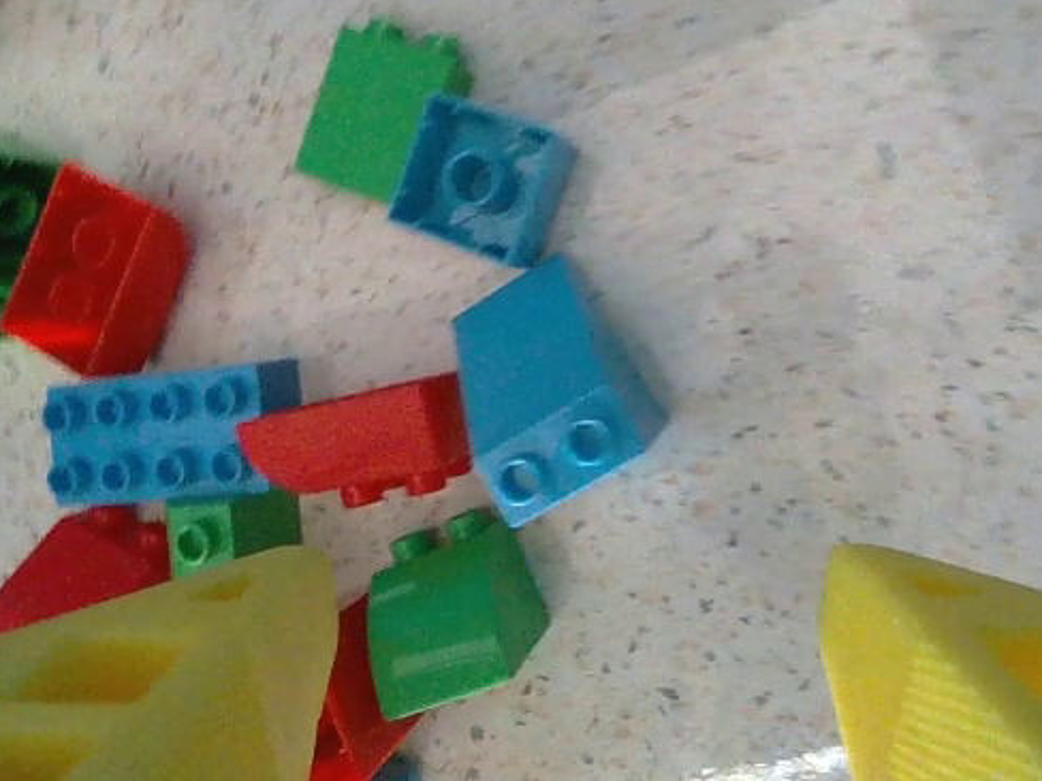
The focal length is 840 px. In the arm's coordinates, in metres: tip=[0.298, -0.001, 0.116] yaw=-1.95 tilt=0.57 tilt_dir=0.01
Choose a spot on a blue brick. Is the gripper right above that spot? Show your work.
Blue brick: at (562, 408)
Spot straight below the gripper: (681, 451)
Error right in the picture ≈ -0.018 m
Error up in the picture ≈ 0.013 m
Picture right, in the arm's axes = (cos(yaw), sin(yaw)) = (cos(-1.95), sin(-1.95)) = (-0.370, -0.929)
Picture up, in the arm's axes = (-sin(yaw), cos(yaw)) = (0.929, -0.370)
Move = error right * picture right + error up * picture up = -0.018 * (-0.370, -0.929) + 0.013 * (0.929, -0.370) = (0.019, 0.012) m
Goal = tip + move = (0.298, -0.001) + (0.019, 0.012) = (0.317, 0.011) m
Length of the move = sqrt(0.019^2 + 0.012^2) = 0.022 m
Lined up (within 0.02 m)? 0.022 >= 0.02, so no
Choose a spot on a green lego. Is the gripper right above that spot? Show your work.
Green lego: at (381, 77)
Spot straight below the gripper: (681, 451)
Error right in the picture ≈ -0.067 m
Error up in the picture ≈ 0.090 m
Picture right, in the arm's axes = (cos(yaw), sin(yaw)) = (cos(-1.95), sin(-1.95)) = (-0.370, -0.929)
Picture up, in the arm's axes = (-sin(yaw), cos(yaw)) = (0.929, -0.370)
Move = error right * picture right + error up * picture up = -0.067 * (-0.370, -0.929) + 0.090 * (0.929, -0.370) = (0.108, 0.029) m
Goal = tip + move = (0.298, -0.001) + (0.108, 0.029) = (0.406, 0.028) m
Length of the move = sqrt(0.108^2 + 0.029^2) = 0.112 m
Lined up (within 0.02 m)? 0.112 >= 0.02, so no
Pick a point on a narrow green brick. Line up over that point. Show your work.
Narrow green brick: at (210, 534)
Spot straight below the gripper: (681, 451)
Error right in the picture ≈ -0.106 m
Error up in the picture ≈ -0.018 m
Picture right, in the arm's axes = (cos(yaw), sin(yaw)) = (cos(-1.95), sin(-1.95)) = (-0.370, -0.929)
Picture up, in the arm's axes = (-sin(yaw), cos(yaw)) = (0.929, -0.370)
Move = error right * picture right + error up * picture up = -0.106 * (-0.370, -0.929) + (-0.018) * (0.929, -0.370) = (0.022, 0.105) m
Goal = tip + move = (0.298, -0.001) + (0.022, 0.105) = (0.320, 0.104) m
Length of the move = sqrt(0.022^2 + 0.105^2) = 0.107 m
Lined up to begin with (within 0.02 m)? 0.107 >= 0.02, so no
